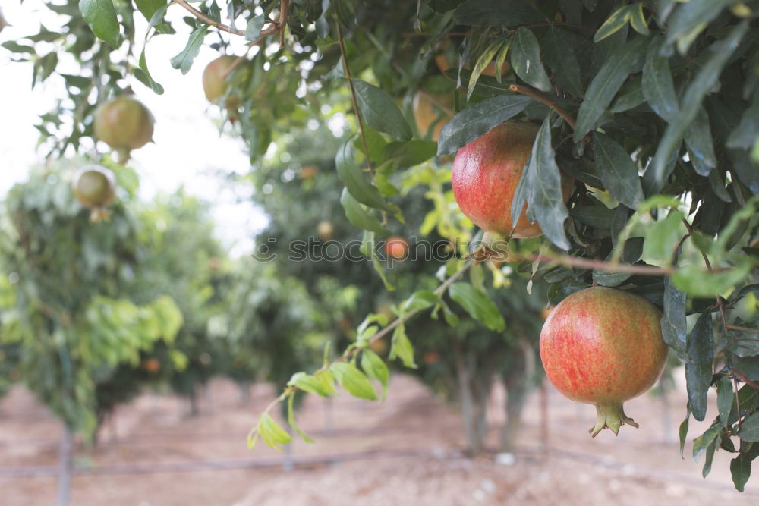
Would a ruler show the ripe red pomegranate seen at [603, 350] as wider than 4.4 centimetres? Yes.
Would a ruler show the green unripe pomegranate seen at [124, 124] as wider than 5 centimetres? Yes.
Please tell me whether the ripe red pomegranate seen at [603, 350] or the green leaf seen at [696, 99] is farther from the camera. The ripe red pomegranate.
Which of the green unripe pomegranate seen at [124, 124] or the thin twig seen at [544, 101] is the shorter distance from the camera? The thin twig.
